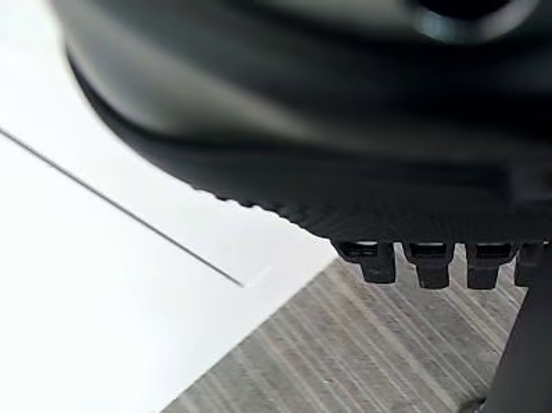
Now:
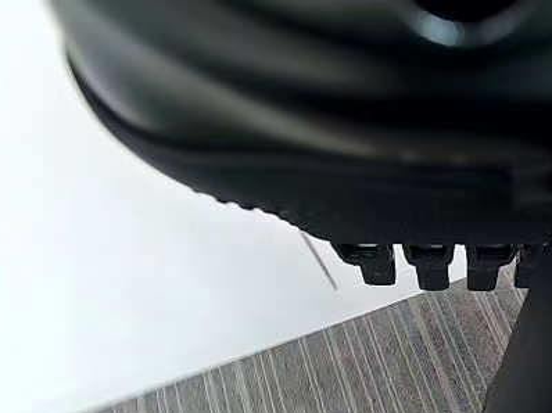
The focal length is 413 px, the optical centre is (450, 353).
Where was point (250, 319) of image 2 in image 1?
[170, 350]
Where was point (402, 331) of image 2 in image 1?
[332, 304]
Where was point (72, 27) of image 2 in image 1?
on the gripper
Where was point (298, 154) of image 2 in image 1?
on the gripper
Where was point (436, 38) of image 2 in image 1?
moved
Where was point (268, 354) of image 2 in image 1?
[211, 377]
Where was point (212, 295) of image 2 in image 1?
[115, 341]
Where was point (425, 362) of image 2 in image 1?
[365, 325]
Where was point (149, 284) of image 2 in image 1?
[41, 354]
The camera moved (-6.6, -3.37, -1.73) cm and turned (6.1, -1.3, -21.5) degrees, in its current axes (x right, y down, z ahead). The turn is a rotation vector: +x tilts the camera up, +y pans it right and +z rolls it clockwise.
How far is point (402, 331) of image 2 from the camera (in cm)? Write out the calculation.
Same point in image 1: (332, 304)
Lens distortion: small
With the camera's turn undone = (332, 304) rotated by (-6.1, 1.3, 21.5) degrees = (361, 310)
Parallax in x = 361 - 402 = -41 px
Pixels from centre = 361 - 450 = -89 px
Depth = (focal length × move right - pixels from centre × move ahead) / parallax = (413 × (-6.6) - (-89) × (-1.73)) / (-41) = (-2725.8 - 153.97) / (-41) = -2879.77 / (-41) = 70.2 cm
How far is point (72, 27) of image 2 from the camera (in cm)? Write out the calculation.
Same point in image 1: it moves with the camera, so can't triangulate
Estimated depth ≈ 4.2 cm
